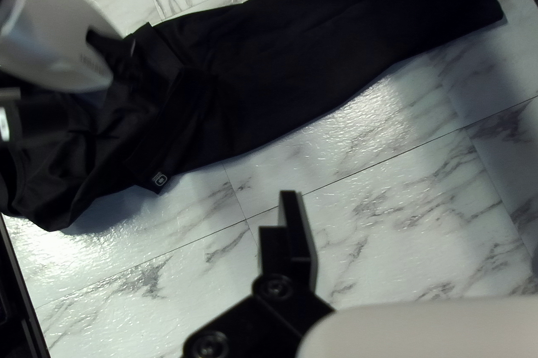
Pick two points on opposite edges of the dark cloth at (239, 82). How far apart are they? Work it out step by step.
Physical size ≈ 20.0 cm
Edges: (212, 9), (263, 144)
Size in the image = √((263 - 212)² + (144 - 9)²) = 144 px
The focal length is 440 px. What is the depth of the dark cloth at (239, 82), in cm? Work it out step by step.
Depth = focal length × physical size / size in the image = 440 × 20.0 / 144 = 61.1 cm
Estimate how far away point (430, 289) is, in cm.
55.1
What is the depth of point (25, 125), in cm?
29.9
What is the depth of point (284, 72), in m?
0.586
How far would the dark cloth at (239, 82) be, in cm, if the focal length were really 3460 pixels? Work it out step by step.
Depth = focal length × physical size / size in the image = 3460 × 20.0 / 144 = 480.6 cm
